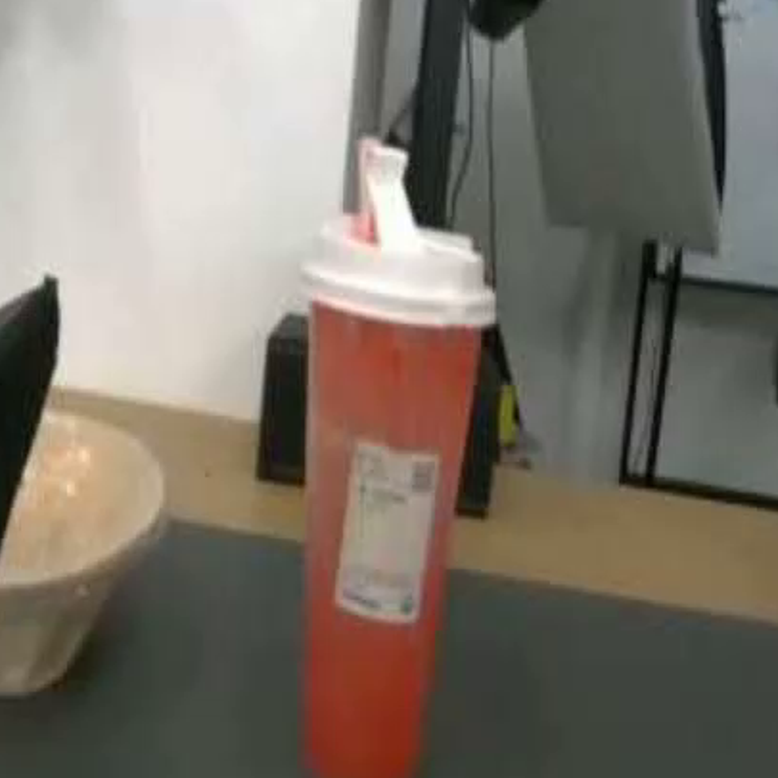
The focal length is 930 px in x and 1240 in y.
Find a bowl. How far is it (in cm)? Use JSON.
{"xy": [91, 495], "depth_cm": 56.4}
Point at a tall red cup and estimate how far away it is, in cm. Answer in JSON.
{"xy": [397, 317], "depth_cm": 37.9}
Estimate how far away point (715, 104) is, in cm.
197.4
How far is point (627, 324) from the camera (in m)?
3.081
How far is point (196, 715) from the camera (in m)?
0.468
